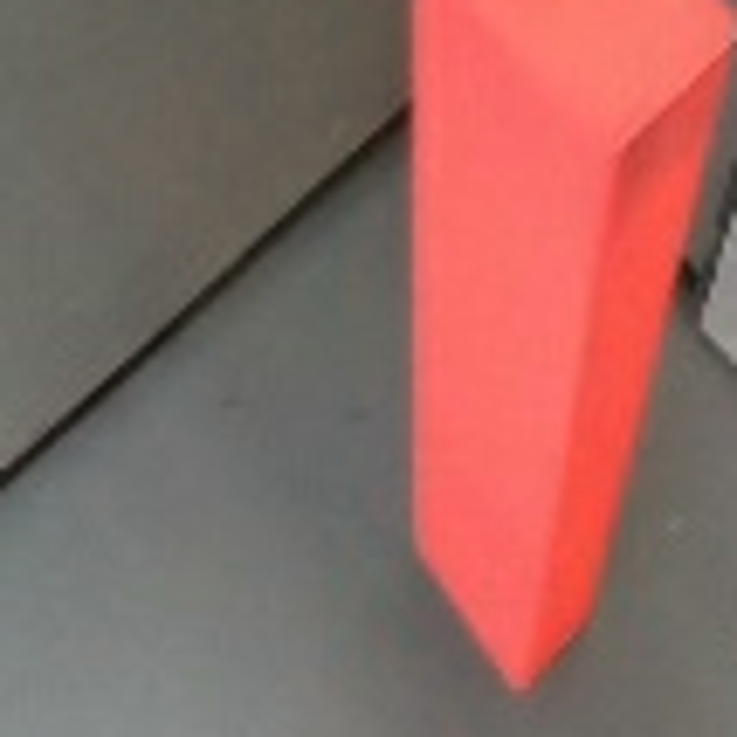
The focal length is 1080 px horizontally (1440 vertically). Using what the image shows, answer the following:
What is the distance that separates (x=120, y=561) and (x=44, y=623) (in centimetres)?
2.1

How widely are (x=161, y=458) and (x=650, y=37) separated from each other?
183 mm

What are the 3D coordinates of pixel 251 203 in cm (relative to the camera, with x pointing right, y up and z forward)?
(-3.2, 3.5, 30.1)

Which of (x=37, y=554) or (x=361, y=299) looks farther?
(x=361, y=299)

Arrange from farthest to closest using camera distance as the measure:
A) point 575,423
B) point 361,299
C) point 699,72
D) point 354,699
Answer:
point 361,299 → point 354,699 → point 575,423 → point 699,72

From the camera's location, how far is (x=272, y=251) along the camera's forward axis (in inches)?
12.36

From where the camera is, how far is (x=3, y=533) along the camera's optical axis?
0.28m

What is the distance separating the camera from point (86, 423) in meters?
0.29

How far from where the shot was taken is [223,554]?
27.7 centimetres

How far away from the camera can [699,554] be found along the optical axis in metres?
0.27

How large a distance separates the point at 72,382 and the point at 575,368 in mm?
160

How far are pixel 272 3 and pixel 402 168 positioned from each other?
2.20 inches

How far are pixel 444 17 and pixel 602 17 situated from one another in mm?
23

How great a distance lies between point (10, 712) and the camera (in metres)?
0.26

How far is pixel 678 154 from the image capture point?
0.477 ft

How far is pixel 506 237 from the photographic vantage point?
16.3 centimetres

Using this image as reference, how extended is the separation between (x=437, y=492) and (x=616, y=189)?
11.3cm

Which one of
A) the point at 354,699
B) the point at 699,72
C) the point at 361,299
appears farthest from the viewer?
the point at 361,299

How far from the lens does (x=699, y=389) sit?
0.29 metres

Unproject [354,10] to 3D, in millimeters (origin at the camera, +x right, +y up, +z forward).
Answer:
(-4, 78, 309)

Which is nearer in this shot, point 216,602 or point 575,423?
point 575,423

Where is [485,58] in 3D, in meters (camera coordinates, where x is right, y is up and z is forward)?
(0.016, 0.032, 0.145)
